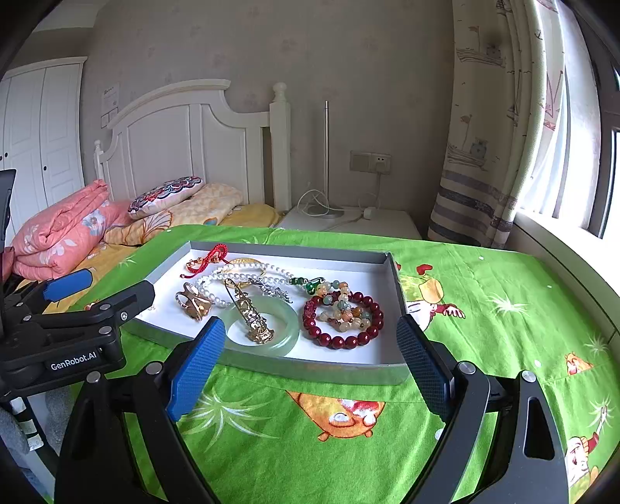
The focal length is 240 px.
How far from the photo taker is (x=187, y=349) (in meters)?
0.079

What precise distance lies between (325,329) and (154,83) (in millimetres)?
1568

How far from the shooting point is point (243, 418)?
0.453 ft

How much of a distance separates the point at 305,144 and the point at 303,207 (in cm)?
27.9

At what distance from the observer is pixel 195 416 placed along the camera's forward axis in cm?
13.2

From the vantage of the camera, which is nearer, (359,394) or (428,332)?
(359,394)

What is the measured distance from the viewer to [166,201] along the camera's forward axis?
0.783 metres

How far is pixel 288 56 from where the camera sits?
2.492 feet

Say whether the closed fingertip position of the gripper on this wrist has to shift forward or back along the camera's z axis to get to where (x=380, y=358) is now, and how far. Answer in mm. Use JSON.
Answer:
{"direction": "forward", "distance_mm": 55}

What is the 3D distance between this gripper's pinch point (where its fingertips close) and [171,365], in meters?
0.079

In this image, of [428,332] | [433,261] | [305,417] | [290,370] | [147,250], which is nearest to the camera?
[305,417]

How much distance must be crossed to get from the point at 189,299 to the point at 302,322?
11.5cm

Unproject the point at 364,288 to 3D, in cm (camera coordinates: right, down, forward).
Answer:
(6.1, 3.8, 27.4)

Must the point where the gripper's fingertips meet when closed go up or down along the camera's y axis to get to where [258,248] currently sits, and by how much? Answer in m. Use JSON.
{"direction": "up", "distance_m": 0.047}

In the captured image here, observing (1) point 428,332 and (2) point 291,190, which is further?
(2) point 291,190

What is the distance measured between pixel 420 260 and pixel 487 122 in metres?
0.562

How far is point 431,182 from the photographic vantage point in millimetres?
914

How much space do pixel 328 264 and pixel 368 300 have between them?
0.084 metres

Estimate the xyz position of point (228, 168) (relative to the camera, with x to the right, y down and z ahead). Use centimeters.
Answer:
(-39.5, -41.4, 102.1)

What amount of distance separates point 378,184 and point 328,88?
0.472m

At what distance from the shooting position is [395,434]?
124 mm

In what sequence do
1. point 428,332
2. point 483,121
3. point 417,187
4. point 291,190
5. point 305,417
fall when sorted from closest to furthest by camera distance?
point 305,417 < point 428,332 < point 483,121 < point 417,187 < point 291,190

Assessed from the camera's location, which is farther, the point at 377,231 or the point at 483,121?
the point at 377,231

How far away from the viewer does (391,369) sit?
0.149 metres

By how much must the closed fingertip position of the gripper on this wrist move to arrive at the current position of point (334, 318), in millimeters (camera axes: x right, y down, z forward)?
(20, 23, 92)

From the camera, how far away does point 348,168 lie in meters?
0.967

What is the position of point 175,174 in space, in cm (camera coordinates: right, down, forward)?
(-73.9, -44.2, 108.2)
